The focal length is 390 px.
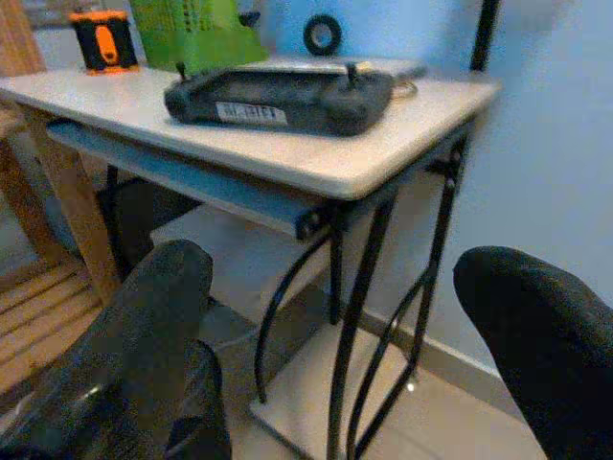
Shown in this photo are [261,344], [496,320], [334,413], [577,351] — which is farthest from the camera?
[261,344]

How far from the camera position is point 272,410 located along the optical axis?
837 mm

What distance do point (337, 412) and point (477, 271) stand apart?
22.41 inches

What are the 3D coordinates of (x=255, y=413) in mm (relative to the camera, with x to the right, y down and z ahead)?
(-109, 403, 840)

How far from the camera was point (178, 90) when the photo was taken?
367 millimetres

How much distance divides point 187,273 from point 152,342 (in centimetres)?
2.3

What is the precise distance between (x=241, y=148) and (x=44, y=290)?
101.2cm

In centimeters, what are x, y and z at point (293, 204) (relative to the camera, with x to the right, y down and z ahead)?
(-1.2, -2.2, 37.5)

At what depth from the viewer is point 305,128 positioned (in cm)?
34.0

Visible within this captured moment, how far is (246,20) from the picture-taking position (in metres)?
0.665

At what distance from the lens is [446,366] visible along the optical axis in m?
0.932

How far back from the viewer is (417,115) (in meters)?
0.384

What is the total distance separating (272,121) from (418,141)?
12.8 centimetres

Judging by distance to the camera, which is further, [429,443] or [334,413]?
[429,443]

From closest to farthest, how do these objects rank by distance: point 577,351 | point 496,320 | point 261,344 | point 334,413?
point 577,351
point 496,320
point 334,413
point 261,344

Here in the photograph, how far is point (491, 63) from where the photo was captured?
1.918ft

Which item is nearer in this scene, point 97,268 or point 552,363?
point 552,363

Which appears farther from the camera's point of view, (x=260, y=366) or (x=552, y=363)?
(x=260, y=366)

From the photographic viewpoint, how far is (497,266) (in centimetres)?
8.5

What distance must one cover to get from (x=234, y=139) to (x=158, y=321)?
29.0 centimetres

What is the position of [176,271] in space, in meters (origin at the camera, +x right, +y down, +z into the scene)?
(-0.027, 0.009, 0.082)

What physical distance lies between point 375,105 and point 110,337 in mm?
315

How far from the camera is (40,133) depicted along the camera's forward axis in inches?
27.36
